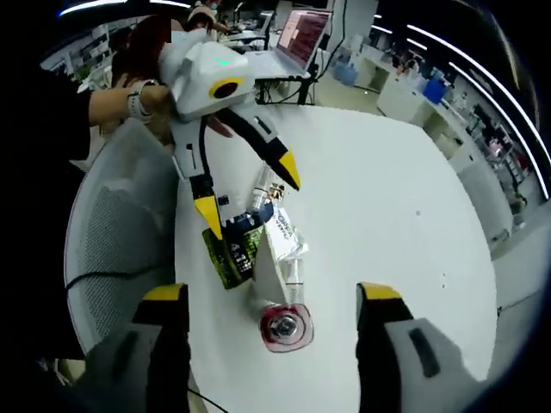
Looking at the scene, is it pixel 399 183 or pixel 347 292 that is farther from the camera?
pixel 399 183

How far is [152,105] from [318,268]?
1.155 feet

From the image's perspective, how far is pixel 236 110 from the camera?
0.173 m

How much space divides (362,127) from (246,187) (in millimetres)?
489

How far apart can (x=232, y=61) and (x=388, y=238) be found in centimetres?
41.3

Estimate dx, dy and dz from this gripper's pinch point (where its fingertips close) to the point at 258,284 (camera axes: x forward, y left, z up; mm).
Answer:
(43, 26, -24)

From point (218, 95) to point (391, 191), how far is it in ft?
1.524

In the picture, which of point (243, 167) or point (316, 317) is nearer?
point (316, 317)

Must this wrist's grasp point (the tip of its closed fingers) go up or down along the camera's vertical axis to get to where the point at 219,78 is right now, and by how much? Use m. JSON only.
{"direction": "up", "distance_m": 0.150}

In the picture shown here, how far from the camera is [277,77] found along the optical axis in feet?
1.436

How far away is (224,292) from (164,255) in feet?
0.464

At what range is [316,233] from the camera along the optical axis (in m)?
0.331

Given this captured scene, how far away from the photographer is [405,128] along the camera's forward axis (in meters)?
0.646

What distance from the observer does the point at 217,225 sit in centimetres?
17.1

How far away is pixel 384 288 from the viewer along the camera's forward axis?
0.087 meters

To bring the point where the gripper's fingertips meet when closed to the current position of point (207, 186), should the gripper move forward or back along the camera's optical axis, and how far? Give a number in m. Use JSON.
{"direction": "forward", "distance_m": 0.039}

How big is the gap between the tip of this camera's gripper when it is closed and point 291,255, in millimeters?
179

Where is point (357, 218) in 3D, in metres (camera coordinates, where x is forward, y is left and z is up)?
(0.358, -0.179, -0.026)

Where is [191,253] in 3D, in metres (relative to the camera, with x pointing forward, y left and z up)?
(0.286, 0.143, -0.083)

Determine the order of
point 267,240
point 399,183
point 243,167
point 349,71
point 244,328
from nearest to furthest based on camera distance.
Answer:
point 267,240
point 244,328
point 243,167
point 399,183
point 349,71

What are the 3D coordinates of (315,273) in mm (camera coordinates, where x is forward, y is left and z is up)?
(292, -72, -116)

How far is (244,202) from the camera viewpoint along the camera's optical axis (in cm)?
34.9

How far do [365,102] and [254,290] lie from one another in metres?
3.238

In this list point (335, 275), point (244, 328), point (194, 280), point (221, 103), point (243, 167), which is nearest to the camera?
point (221, 103)

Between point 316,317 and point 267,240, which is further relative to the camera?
point 316,317

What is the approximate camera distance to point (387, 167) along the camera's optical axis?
0.461 m

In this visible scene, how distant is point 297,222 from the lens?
33.9cm
